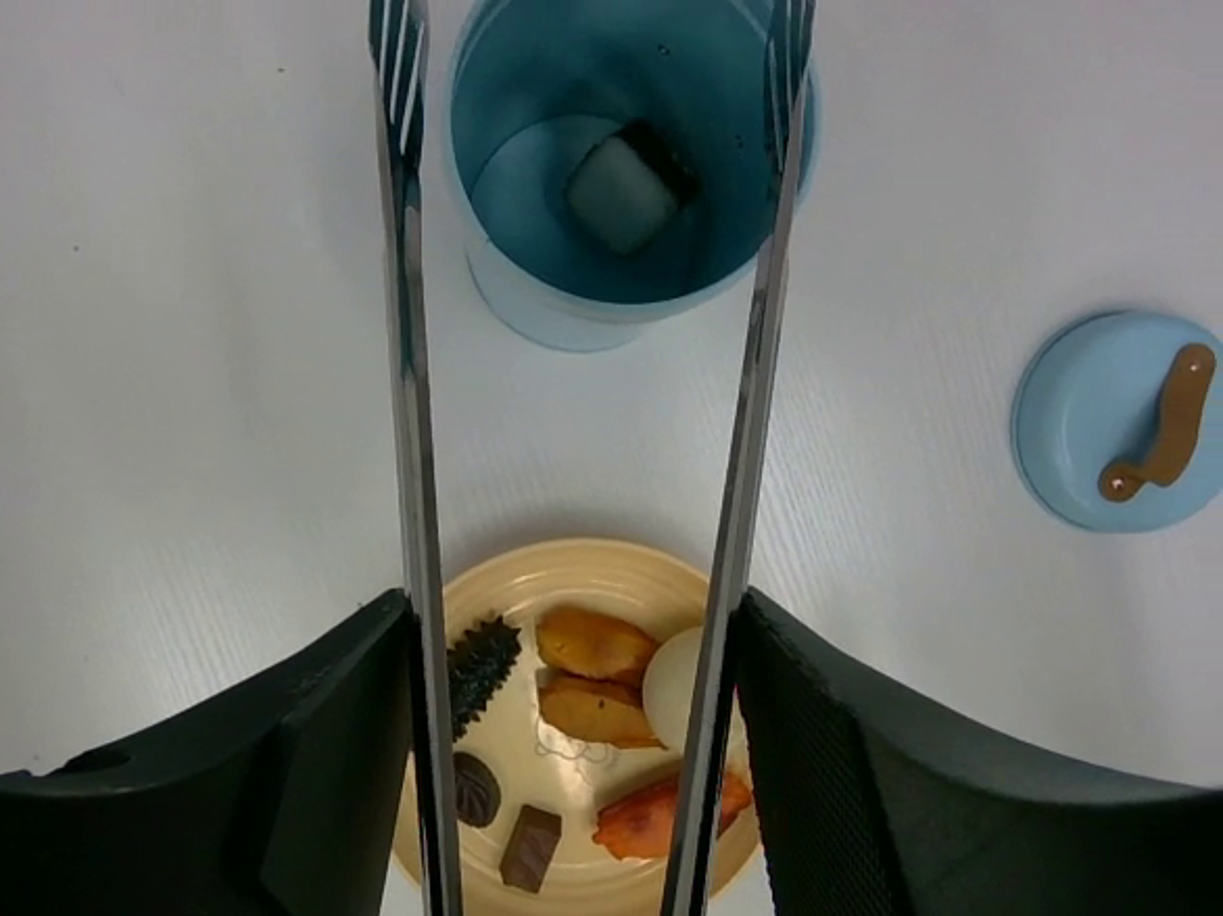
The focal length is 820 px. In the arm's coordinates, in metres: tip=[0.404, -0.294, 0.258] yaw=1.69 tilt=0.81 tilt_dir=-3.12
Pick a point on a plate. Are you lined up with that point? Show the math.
Plate: at (600, 898)
Spot straight below the gripper: (526, 512)
Offset right in the picture ≈ 0.033 m
Offset up in the picture ≈ -0.192 m
Picture right, in the arm's axes = (cos(yaw), sin(yaw)) = (cos(1.69), sin(1.69)) = (-0.119, 0.993)
Picture up, in the arm's axes = (-sin(yaw), cos(yaw)) = (-0.993, -0.119)
Move = offset right × picture right + offset up × picture up = 0.033 × (-0.119, 0.993) + (-0.192) × (-0.993, -0.119) = (0.187, 0.056) m
Target = tip + move = (0.404, -0.294) + (0.187, 0.056) = (0.591, -0.238) m
Length of the move = √(0.187² + 0.056²) = 0.195 m
Lined up (within 0.02 m)? 0.195 ≥ 0.02, so no
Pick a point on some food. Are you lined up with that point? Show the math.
Food: at (539, 829)
Spot straight below the gripper: (526, 512)
Offset right in the picture ≈ 0.004 m
Offset up in the picture ≈ -0.153 m
Picture right, in the arm's axes = (cos(yaw), sin(yaw)) = (cos(1.69), sin(1.69)) = (-0.119, 0.993)
Picture up, in the arm's axes = (-sin(yaw), cos(yaw)) = (-0.993, -0.119)
Move = offset right × picture right + offset up × picture up = 0.004 × (-0.119, 0.993) + (-0.153) × (-0.993, -0.119) = (0.151, 0.022) m
Target = tip + move = (0.404, -0.294) + (0.151, 0.022) = (0.555, -0.272) m
Length of the move = √(0.151² + 0.022²) = 0.153 m
Lined up (within 0.02 m)? 0.153 ≥ 0.02, so no
